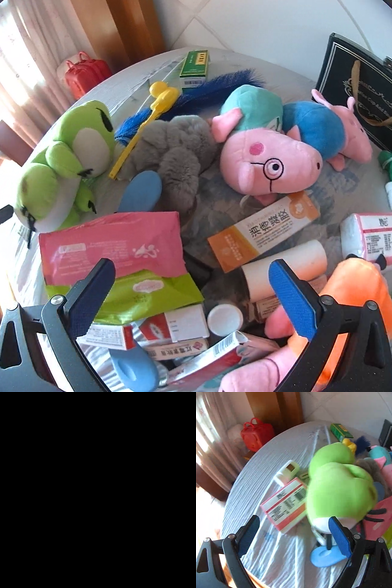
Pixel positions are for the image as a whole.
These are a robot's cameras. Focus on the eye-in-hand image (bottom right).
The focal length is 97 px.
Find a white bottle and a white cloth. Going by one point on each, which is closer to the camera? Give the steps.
White bottle: pixel (287, 472), depth ~ 26.3 cm
White cloth: pixel (265, 549), depth ~ 18.8 cm
Depths: 18.8 < 26.3
Closer: white cloth
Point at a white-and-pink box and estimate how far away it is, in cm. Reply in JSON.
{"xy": [285, 505], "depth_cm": 19.3}
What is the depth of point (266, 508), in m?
0.20
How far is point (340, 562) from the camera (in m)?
0.15
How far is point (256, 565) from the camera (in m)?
0.17
